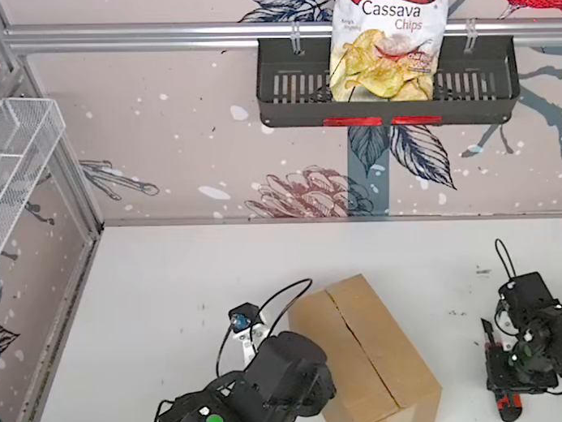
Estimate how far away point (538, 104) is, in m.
1.088
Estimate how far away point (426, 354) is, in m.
1.012
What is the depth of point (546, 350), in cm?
74.2
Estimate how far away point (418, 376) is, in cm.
82.5
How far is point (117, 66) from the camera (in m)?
1.028
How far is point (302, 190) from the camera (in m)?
1.232
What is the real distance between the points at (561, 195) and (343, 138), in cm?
47.9
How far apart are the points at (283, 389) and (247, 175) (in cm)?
71.6
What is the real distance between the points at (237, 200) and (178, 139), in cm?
17.9
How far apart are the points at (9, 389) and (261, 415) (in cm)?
64.9
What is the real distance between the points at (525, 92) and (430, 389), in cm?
58.8
